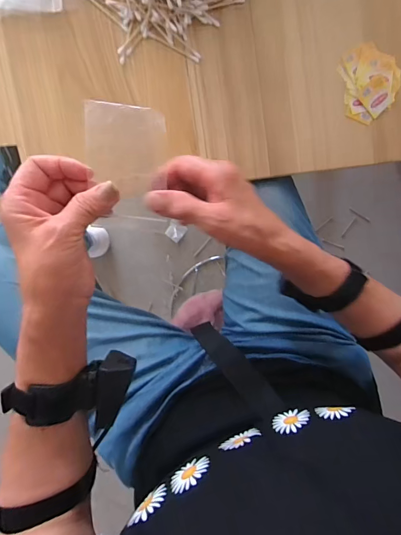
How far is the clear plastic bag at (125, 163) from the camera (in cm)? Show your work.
Opposite edges: (125, 104), (125, 217)
Real size ≈ 10.0 cm
Size in the image = 217 − 104 = 113 px
Focal length ≈ 330 px
Distance from the camera = focal length × real size / size in the image = 330 × 10.0 / 113 = 29.2 cm
